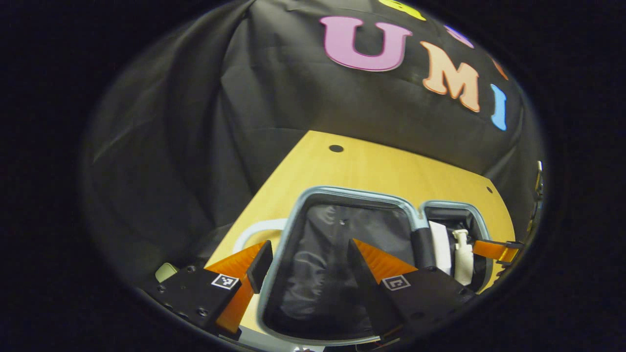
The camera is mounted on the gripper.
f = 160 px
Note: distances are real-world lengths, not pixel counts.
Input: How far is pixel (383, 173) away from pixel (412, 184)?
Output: 10.3 centimetres
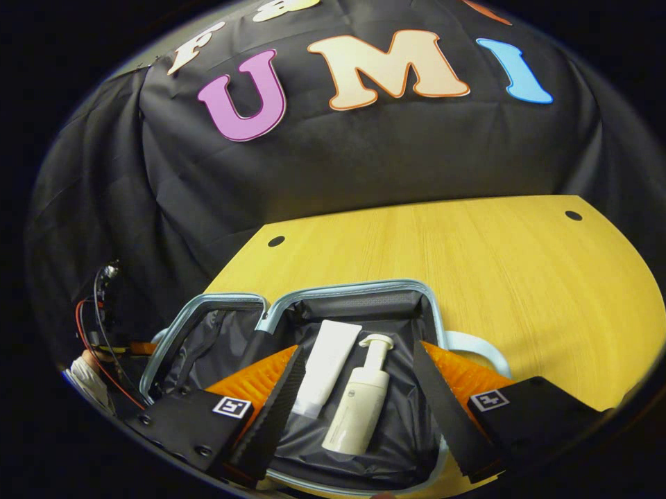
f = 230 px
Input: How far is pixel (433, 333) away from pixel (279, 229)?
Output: 63.7 centimetres
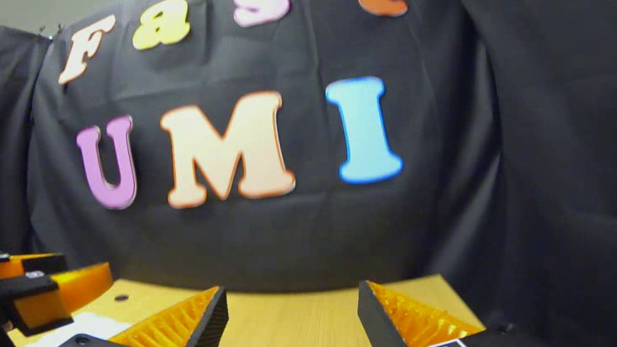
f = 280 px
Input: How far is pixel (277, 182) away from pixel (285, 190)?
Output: 3.2 centimetres
